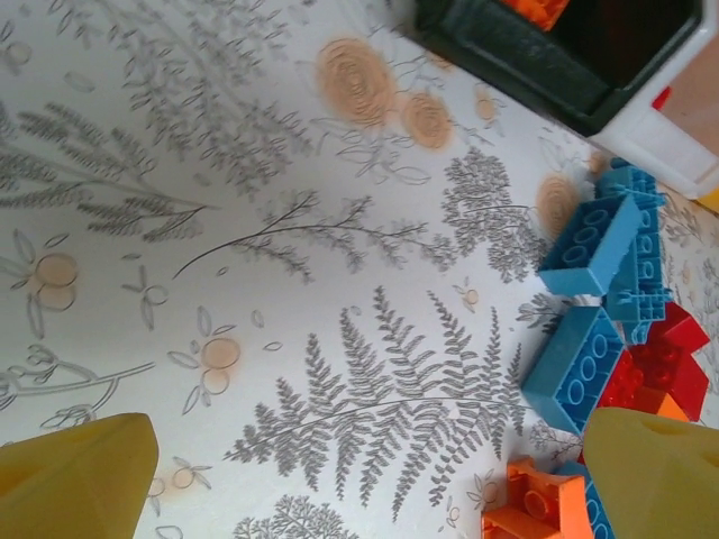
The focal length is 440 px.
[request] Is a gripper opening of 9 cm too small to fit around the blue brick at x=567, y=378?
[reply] no
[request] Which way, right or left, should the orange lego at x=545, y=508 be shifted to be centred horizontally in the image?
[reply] left
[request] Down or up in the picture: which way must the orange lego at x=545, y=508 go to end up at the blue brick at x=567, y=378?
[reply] up
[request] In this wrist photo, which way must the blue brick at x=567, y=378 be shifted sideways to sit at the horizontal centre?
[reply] left
